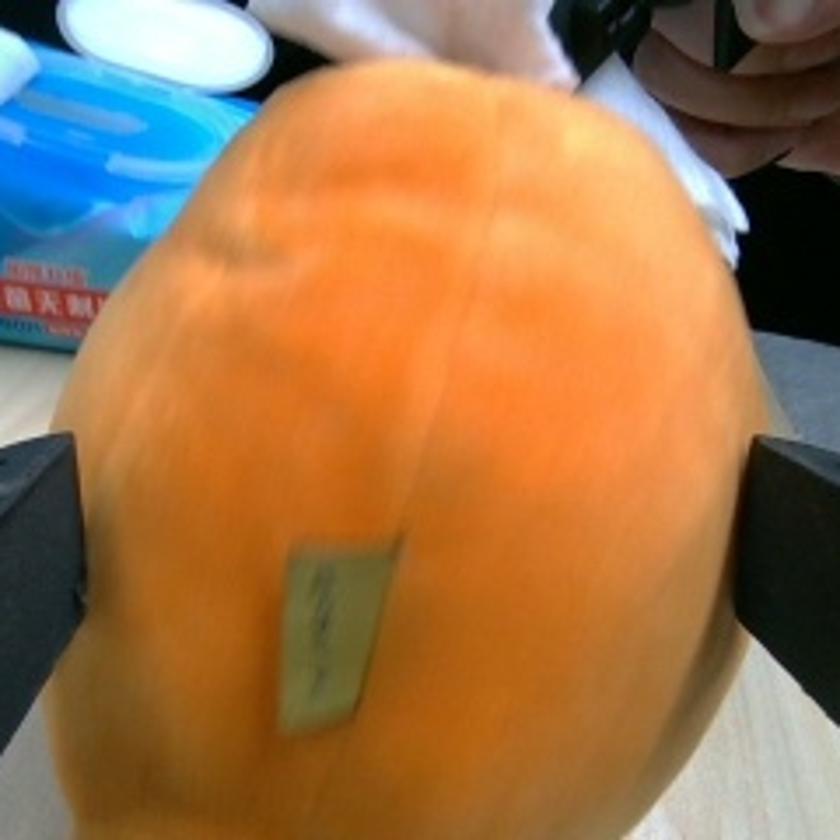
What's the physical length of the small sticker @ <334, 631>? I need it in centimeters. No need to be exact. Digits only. 2
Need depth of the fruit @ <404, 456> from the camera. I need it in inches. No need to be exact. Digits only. 3
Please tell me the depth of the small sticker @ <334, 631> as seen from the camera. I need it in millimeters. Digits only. 78
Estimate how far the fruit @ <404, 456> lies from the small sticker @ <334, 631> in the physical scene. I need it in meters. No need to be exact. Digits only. 0.02
